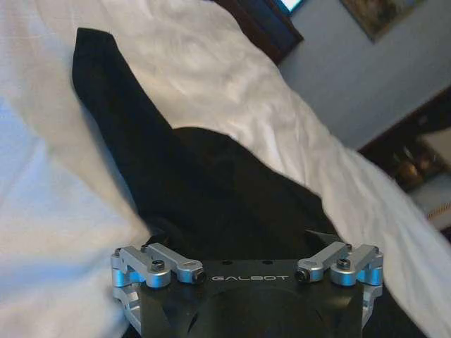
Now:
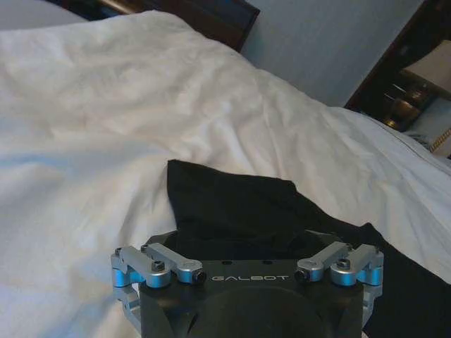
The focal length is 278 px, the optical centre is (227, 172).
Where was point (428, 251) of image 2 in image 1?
[414, 306]
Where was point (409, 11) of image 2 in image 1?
[438, 86]
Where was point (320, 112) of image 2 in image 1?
[337, 148]
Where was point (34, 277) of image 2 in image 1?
[103, 187]
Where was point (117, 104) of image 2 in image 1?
[180, 68]
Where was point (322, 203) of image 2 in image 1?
[336, 226]
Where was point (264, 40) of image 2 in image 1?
[298, 67]
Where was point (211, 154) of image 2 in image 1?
[253, 144]
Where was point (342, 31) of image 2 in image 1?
[372, 83]
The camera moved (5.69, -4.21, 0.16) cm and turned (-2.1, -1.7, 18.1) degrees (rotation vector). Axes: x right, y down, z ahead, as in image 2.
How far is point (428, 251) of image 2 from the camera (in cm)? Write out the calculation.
In image 1: (414, 306)
Lens distortion: small
Corrected for the turn = (414, 306) rotated by (2.1, 1.7, -18.1) degrees = (455, 231)
Parallax in x = 455 - 428 = 27 px
Pixels from centre = 455 - 227 = 228 px
Depth = (focal length * move right - pixels from centre * move ahead) / parallax = (278 * 5.69 - 228 * 0.16) / 27 = (1581.82 - 36.48) / 27 = 1545.34 / 27 = 57.2 cm
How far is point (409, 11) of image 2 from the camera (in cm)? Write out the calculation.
In image 1: (438, 86)
Lens distortion: small
Corrected for the turn = (438, 86) rotated by (2.1, 1.7, -18.1) degrees = (414, 7)
Parallax in x = 414 - 409 = 5 px, too small to triangulate
Depth: about 304.6 cm
